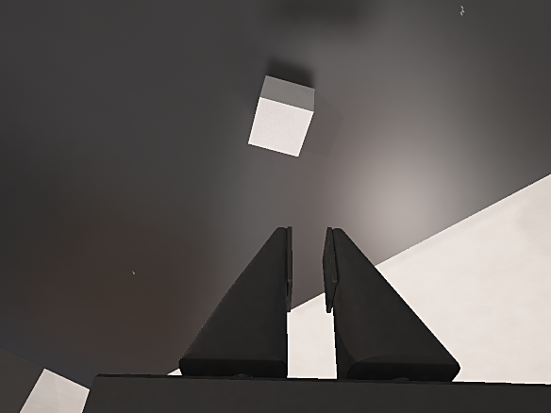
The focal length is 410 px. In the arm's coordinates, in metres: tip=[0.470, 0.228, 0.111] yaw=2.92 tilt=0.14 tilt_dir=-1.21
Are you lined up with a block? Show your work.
Block: at (282, 116)
Going straight down, the gripper lands at: (314, 82)
Offset right in the picture ≈ -0.017 m
Offset up in the picture ≈ -0.008 m
Picture right, in the arm's axes = (cos(yaw), sin(yaw)) = (cos(2.92), sin(2.92)) = (-0.976, 0.220)
Picture up, in the arm's axes = (-sin(yaw), cos(yaw)) = (-0.220, -0.976)
Move = offset right × picture right + offset up × picture up = -0.017 × (-0.976, 0.220) + (-0.008) × (-0.220, -0.976) = (0.018, 0.004) m
Goal = tip + move = (0.470, 0.228) + (0.018, 0.004) = (0.488, 0.232) m
Distance to move = √(0.018² + 0.004²) = 0.018 m
Lined up (within 0.02 m)? 0.018 < 0.02, so yes
